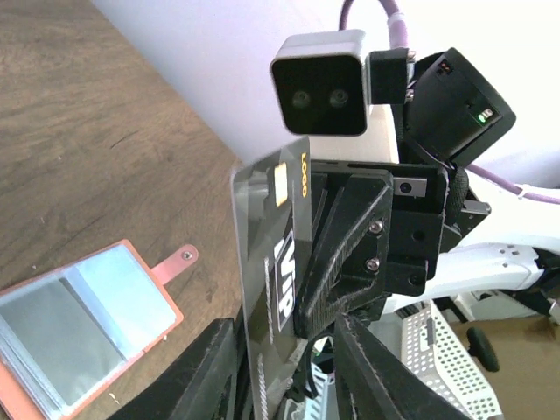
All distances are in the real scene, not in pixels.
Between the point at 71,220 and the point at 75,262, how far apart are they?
46 mm

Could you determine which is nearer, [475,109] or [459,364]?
[475,109]

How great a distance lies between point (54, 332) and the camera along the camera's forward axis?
25.4 centimetres

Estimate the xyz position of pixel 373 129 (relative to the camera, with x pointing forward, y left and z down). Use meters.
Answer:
(0.174, -0.046, -0.042)

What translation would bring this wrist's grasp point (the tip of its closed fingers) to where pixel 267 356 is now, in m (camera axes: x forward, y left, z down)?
(0.009, 0.006, 0.009)

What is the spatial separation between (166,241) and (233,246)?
11.4 cm

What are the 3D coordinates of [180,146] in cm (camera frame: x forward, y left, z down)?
(53.3, 16.0, -10.3)

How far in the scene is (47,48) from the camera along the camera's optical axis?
42.5 cm

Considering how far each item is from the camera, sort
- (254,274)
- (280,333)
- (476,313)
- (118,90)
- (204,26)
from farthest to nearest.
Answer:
(476,313) → (204,26) → (118,90) → (280,333) → (254,274)

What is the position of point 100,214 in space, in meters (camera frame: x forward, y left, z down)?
(0.355, 0.191, 0.002)

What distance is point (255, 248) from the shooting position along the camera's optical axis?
8.9 cm

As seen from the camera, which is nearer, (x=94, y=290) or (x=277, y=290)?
(x=277, y=290)

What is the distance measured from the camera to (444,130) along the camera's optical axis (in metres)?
0.219

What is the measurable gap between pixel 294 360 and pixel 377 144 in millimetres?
115

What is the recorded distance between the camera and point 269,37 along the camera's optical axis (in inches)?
23.30

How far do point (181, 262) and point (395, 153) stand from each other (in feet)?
0.961

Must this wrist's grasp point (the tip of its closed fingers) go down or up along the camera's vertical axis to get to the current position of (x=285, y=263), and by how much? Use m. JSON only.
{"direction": "up", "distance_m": 0.019}

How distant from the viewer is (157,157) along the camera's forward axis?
0.474 meters

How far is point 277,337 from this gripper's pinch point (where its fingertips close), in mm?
16

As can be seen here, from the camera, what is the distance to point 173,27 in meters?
0.606

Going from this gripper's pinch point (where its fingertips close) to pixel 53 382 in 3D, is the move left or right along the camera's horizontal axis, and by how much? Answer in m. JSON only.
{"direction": "left", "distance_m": 0.162}

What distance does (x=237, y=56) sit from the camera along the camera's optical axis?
0.614 metres

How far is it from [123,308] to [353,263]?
0.235 m

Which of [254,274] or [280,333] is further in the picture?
[280,333]

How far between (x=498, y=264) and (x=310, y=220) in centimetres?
37.1

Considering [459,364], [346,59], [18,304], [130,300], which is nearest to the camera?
[346,59]

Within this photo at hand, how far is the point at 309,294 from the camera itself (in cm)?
12.5
